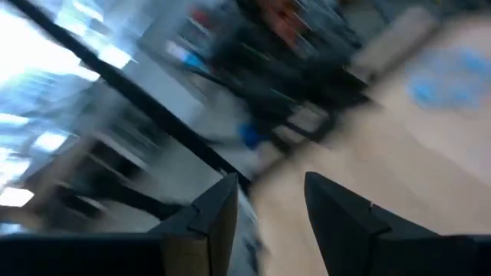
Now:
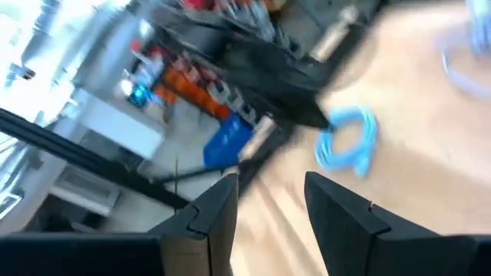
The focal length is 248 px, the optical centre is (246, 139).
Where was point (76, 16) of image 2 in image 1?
out of view
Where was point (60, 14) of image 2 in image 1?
out of view
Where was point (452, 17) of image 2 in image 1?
out of view
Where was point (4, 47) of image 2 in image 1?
out of view
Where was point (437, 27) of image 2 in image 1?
out of view
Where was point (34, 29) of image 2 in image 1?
out of view
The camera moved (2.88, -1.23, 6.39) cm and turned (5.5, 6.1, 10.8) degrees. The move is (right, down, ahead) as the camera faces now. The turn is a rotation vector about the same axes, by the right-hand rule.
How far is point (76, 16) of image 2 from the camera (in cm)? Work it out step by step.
In image 1: out of view, so can't triangulate
Depth ~ 345.5 cm
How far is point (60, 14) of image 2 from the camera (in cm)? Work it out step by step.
In image 1: out of view, so can't triangulate
Depth ~ 330.1 cm
